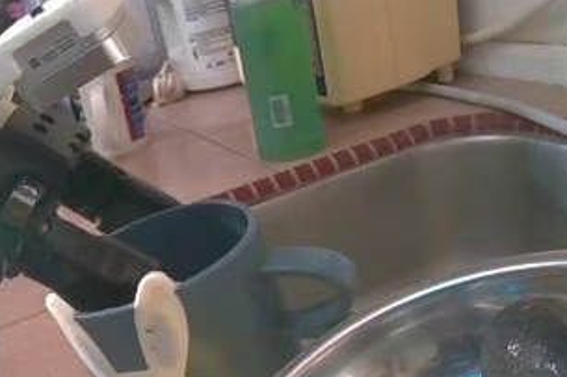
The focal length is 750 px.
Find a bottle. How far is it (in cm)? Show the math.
Position in the image: (272, 25)
Opposite edges: (237, 42), (310, 27)
Size in the image = sqrt((310 - 237)**2 + (42 - 27)**2) = 75 px
Actual size ~ 6.1 cm
Distance from the camera = focal length * actual size / size in the image = 750 * 6.1 / 75 = 61.0 cm
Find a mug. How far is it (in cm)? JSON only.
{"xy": [242, 275], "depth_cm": 24.9}
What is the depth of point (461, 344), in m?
0.206
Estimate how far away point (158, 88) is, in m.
0.966
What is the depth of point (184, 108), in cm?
92.0
